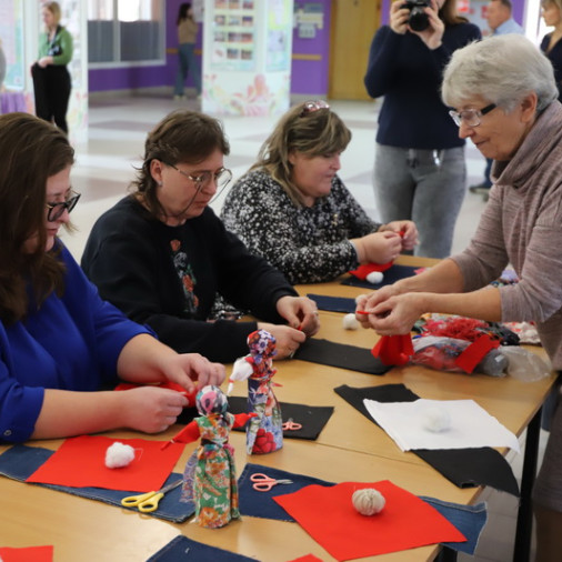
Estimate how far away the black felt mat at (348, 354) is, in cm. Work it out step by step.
Opposite edges: (298, 348), (391, 367)
Physical size ≈ 24.1 cm
Size in the image = √((391 − 298)² + (367 − 348)²) = 95 px
Focal length ≈ 870 px
Distance = focal length × physical size ÷ size in the image = 870 × 24.1 ÷ 95 = 220.7 cm
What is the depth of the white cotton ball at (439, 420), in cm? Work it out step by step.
Opposite edges: (424, 422), (451, 422)
Physical size ≈ 5.5 cm
Size in the image = 451 − 424 = 27 px
Distance = focal length × physical size ÷ size in the image = 870 × 5.5 ÷ 27 = 177.2 cm
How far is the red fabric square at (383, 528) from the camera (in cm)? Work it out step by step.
Opposite edges: (274, 499), (465, 540)
Physical size ≈ 31.7 cm
Size in the image = √((465 − 274)² + (540 − 499)²) = 195 px
Distance = focal length × physical size ÷ size in the image = 870 × 31.7 ÷ 195 = 141.4 cm
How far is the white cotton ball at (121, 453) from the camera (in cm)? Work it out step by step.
Opposite edges: (104, 455), (135, 455)
Physical size ≈ 5.5 cm
Size in the image = 135 − 104 = 31 px
Distance = focal length × physical size ÷ size in the image = 870 × 5.5 ÷ 31 = 154.4 cm
